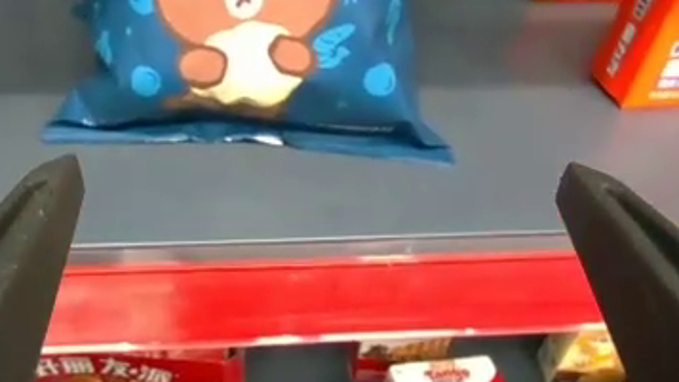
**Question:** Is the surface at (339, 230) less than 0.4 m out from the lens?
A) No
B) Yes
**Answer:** B)

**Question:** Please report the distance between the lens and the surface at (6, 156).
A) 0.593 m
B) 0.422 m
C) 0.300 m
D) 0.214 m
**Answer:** C)

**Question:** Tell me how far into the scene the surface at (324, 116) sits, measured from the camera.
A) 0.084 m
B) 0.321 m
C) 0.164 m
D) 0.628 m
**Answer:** B)

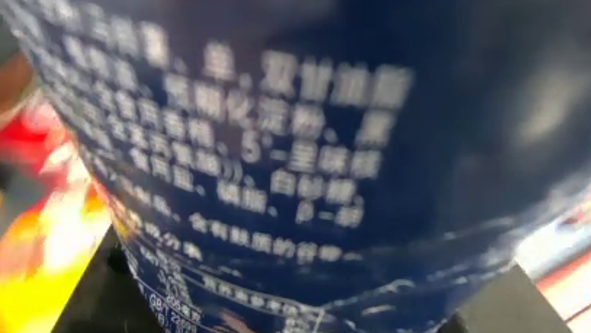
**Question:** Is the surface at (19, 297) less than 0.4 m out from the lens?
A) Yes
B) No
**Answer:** A)

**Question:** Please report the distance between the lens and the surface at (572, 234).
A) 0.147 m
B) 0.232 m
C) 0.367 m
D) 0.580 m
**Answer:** C)

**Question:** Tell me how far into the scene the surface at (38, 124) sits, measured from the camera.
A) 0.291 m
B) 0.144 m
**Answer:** A)

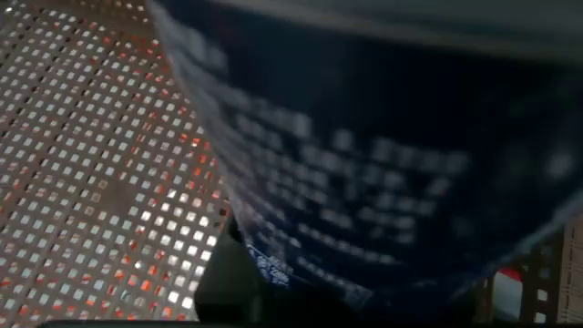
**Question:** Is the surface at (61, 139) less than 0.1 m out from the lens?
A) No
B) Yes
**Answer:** A)

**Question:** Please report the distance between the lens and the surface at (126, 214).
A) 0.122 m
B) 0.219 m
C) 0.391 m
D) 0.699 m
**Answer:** B)

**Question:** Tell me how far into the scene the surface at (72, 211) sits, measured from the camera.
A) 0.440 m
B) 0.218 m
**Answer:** B)

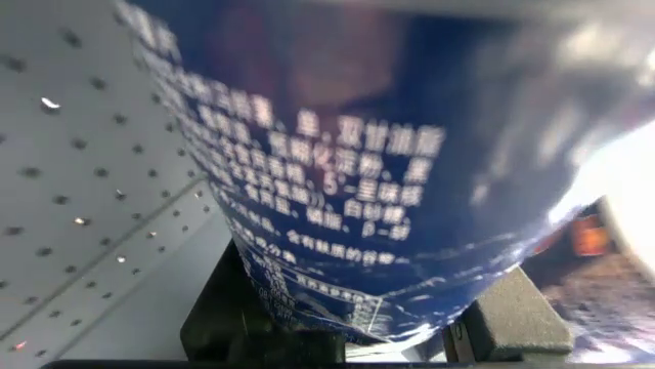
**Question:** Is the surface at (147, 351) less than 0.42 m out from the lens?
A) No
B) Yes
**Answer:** B)

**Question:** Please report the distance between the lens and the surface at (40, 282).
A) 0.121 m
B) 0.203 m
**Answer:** B)

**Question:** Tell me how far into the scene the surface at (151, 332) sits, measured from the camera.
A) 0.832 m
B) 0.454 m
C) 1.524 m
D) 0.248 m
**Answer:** D)

